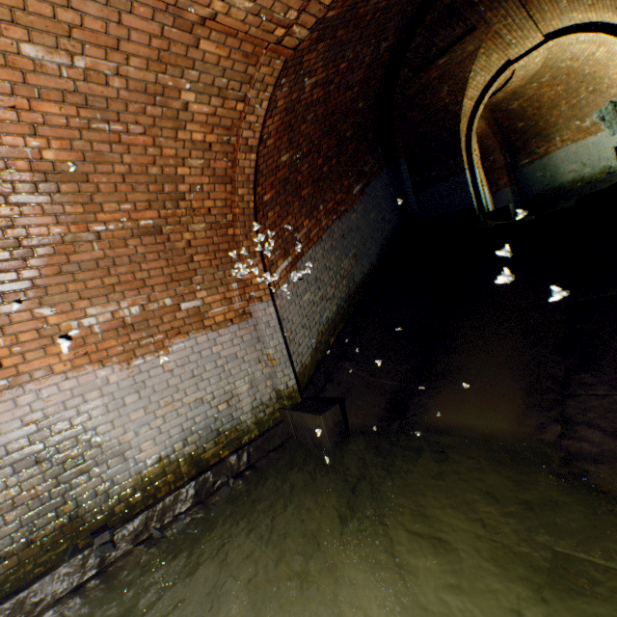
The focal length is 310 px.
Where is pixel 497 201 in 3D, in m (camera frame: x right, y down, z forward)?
(8.54, -4.85, 13.91)

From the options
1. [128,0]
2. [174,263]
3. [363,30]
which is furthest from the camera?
[363,30]

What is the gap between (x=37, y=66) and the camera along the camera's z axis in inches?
89.7

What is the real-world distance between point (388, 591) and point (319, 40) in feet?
18.8

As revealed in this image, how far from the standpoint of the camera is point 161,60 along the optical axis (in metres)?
2.67

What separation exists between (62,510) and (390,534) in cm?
310

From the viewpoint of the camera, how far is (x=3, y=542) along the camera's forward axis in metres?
2.63

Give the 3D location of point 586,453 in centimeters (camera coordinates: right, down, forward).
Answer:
(231, 121, 256)

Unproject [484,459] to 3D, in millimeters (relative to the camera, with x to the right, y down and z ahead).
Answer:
(1776, 1523, 3113)

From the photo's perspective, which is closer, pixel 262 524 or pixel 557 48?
pixel 262 524

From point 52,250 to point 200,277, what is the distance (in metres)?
1.48

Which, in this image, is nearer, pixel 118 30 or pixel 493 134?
pixel 118 30

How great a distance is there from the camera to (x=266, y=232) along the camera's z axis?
15.5ft

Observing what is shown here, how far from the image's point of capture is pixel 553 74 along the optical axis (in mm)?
10633

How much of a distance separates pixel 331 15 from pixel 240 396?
178 inches

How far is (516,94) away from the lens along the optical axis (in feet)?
38.5

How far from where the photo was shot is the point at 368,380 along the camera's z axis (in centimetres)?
481

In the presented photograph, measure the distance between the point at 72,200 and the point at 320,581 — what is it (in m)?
4.14

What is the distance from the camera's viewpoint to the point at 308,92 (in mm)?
4484

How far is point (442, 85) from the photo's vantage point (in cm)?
936

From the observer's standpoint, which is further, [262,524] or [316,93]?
[316,93]

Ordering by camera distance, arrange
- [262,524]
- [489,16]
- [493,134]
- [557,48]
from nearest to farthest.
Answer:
[262,524] < [489,16] < [557,48] < [493,134]

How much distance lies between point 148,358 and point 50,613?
2.23 meters
